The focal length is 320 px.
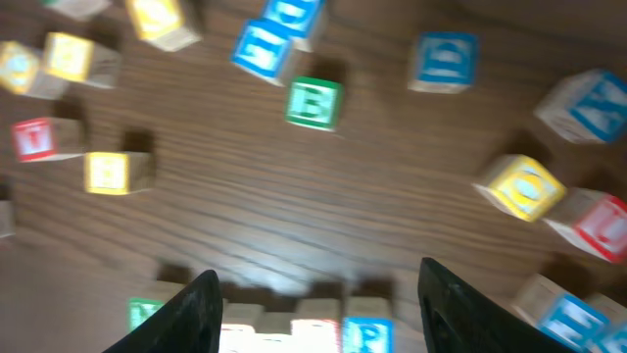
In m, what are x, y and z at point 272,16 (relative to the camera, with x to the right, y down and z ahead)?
(-0.024, -0.102, 0.204)

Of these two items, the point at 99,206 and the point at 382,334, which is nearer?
the point at 382,334

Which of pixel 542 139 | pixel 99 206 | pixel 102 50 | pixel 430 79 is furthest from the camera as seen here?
pixel 99 206

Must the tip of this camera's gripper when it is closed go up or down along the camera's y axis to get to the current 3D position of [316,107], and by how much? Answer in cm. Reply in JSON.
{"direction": "up", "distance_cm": 7.8}

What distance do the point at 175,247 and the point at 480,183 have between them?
23.7 centimetres

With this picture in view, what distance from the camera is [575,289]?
0.723 ft

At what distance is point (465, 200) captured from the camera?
226mm

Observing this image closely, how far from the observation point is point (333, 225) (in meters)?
0.24

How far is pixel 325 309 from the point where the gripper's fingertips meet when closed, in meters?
0.15

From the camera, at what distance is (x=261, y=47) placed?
0.679 feet

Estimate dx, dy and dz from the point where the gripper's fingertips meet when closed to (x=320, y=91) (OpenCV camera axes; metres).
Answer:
(0.007, -0.088, 0.109)

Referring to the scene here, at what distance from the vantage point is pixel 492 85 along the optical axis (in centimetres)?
21.7

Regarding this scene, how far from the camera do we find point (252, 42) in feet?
0.68

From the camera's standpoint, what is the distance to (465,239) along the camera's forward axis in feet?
0.75

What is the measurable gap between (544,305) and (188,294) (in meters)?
0.22

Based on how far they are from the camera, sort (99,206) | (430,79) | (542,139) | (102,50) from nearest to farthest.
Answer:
(430,79) → (542,139) → (102,50) → (99,206)

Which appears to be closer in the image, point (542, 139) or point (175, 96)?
point (542, 139)

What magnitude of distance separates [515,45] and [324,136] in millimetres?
143

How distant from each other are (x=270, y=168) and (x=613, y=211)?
0.22 meters

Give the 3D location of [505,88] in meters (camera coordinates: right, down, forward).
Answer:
(0.133, -0.059, 0.216)

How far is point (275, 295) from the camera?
252mm

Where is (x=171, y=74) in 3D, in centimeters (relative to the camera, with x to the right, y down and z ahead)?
(-10.9, -7.9, 24.8)

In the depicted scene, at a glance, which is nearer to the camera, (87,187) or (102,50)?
(102,50)

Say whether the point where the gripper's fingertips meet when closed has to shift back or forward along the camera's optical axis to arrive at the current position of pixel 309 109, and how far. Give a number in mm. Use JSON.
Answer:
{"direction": "forward", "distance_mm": 111}

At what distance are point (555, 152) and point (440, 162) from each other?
76 millimetres

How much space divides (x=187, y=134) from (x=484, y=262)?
24.3 cm

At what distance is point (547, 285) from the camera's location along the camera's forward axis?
20.8 cm
